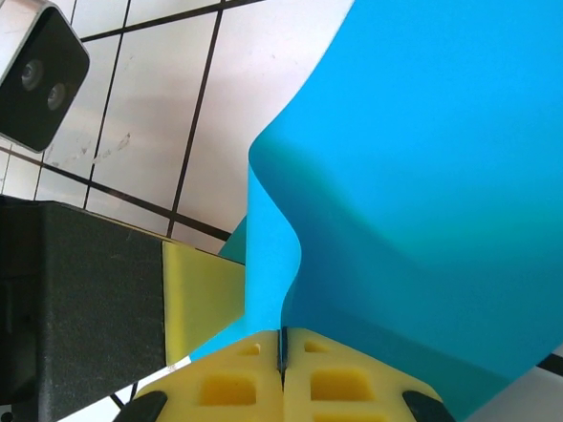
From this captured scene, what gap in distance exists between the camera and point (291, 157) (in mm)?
131

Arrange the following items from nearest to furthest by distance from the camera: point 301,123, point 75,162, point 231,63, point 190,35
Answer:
1. point 301,123
2. point 231,63
3. point 190,35
4. point 75,162

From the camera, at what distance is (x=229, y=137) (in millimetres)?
159

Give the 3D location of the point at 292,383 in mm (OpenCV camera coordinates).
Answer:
(2, 30, 65)

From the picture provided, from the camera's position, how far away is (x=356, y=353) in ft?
0.25

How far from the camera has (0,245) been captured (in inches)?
3.97

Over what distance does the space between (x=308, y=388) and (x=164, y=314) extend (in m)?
0.06

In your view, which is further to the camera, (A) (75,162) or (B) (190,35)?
(A) (75,162)

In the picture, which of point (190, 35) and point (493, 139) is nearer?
point (493, 139)

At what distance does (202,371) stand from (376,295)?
0.05 metres

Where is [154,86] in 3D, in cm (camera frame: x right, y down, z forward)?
(-6.9, -6.8, 20.4)

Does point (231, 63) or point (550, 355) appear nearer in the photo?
point (550, 355)

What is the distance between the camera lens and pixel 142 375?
102mm

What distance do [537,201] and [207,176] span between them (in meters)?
0.12

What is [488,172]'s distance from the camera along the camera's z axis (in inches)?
3.48

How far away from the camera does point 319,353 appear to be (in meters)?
0.08

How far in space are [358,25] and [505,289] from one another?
8.9 centimetres

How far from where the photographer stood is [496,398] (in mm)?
88

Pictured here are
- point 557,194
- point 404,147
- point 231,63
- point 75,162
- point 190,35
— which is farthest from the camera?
point 75,162

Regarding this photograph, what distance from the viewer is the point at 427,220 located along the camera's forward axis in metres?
0.10

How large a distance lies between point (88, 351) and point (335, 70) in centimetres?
11.2

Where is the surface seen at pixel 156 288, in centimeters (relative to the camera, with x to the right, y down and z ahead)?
(-3.5, 2.2, 10.5)
